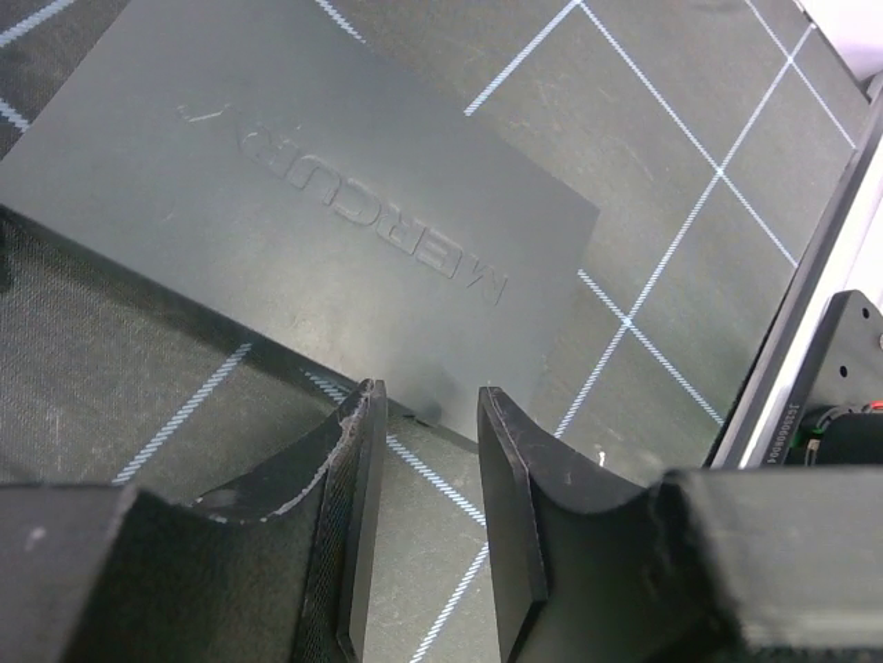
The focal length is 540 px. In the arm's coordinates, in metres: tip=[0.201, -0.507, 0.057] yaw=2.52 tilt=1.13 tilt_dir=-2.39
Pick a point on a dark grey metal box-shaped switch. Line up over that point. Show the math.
Dark grey metal box-shaped switch: at (231, 151)
Going straight down, the gripper lands at: (410, 405)
Gap right in the image: about -0.055 m
Gap up in the image: about 0.069 m
Image right, in the arm's axes = (cos(yaw), sin(yaw)) = (cos(2.52), sin(2.52)) = (-0.813, 0.582)
Image up, in the arm's axes = (-sin(yaw), cos(yaw)) = (-0.582, -0.813)
Move = gap right * image right + gap up * image up = -0.055 * (-0.813, 0.582) + 0.069 * (-0.582, -0.813) = (0.005, -0.088) m
Target = tip + move = (0.201, -0.507) + (0.005, -0.088) = (0.206, -0.595) m
Length of the move = sqrt(0.005^2 + (-0.088)^2) = 0.088 m
Lined up already (within 0.02 m)? 0.088 >= 0.02, so no
